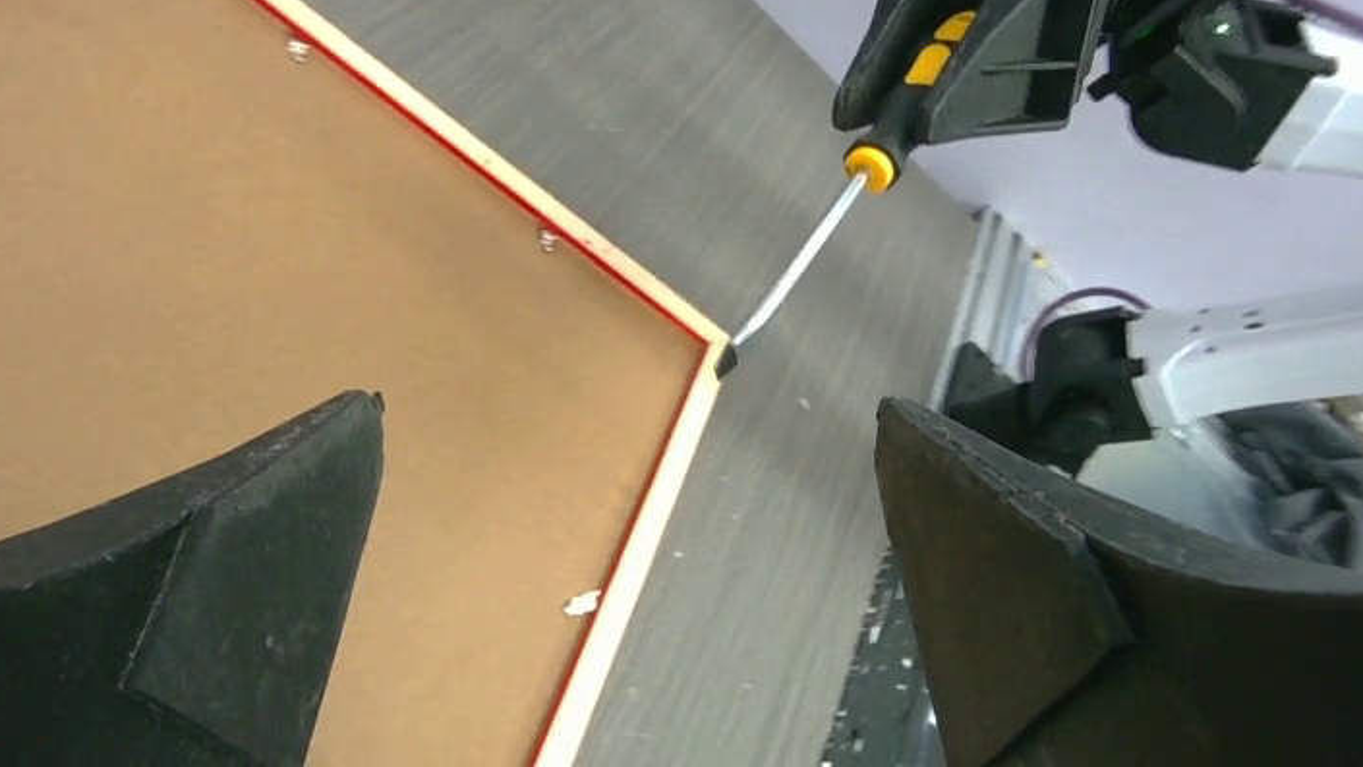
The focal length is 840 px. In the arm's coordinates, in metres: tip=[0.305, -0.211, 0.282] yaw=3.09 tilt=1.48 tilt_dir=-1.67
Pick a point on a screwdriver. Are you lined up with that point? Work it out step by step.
Screwdriver: pixel (876, 157)
Where the gripper would land if lowered vertically: (322, 659)
Error right in the image ≈ 0.109 m
Error up in the image ≈ 0.134 m
Image right, in the arm's axes = (cos(yaw), sin(yaw)) = (cos(3.09), sin(3.09)) = (-0.999, 0.052)
Image up, in the arm's axes = (-sin(yaw), cos(yaw)) = (-0.052, -0.999)
Move = error right × image right + error up × image up = 0.109 × (-0.999, 0.052) + 0.134 × (-0.052, -0.999) = (-0.116, -0.128) m
New position = tip + move = (0.305, -0.211) + (-0.116, -0.128) = (0.189, -0.339) m
Distance to move = √((-0.116)² + (-0.128)²) = 0.173 m
Lined up (within 0.02 m)? 0.173 ≥ 0.02, so no
